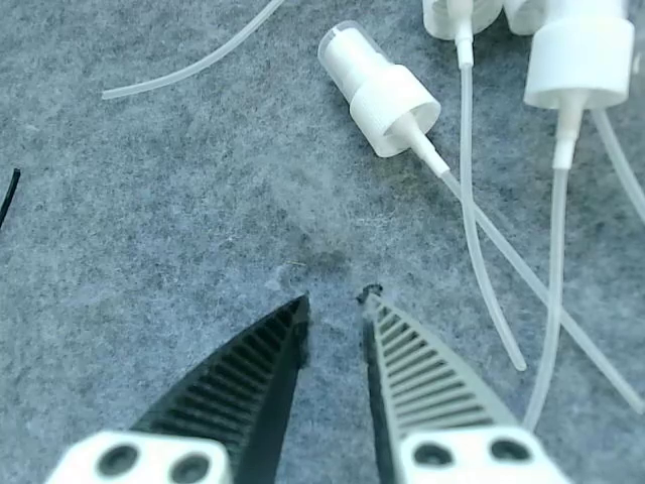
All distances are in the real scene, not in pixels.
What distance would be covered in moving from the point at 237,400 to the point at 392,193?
0.256 ft

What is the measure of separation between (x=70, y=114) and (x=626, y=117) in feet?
0.63

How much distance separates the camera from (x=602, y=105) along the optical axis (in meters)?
0.11

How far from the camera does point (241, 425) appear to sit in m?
0.09

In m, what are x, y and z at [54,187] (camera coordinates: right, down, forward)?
(-0.104, -0.021, 0.177)

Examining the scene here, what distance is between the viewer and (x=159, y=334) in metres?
0.16

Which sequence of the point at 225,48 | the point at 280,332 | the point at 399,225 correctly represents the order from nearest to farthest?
the point at 280,332, the point at 399,225, the point at 225,48

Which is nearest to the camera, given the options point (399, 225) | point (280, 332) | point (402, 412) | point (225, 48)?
point (402, 412)

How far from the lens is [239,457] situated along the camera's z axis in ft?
0.25

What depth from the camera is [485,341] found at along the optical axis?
5.06 inches

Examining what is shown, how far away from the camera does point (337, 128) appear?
0.15 meters

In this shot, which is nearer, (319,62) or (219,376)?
(219,376)

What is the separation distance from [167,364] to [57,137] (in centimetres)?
10.0

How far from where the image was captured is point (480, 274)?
0.13 m

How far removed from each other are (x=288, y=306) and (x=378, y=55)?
0.08 m

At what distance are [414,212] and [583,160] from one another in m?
0.05

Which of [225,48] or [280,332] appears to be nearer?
[280,332]

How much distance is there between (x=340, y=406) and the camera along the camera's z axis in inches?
5.42

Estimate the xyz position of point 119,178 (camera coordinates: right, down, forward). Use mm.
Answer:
(-75, -23, 169)

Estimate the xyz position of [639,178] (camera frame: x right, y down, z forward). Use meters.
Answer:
(0.085, -0.017, 0.123)

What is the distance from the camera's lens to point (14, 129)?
18.6 centimetres

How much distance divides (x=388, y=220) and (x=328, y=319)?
0.04m
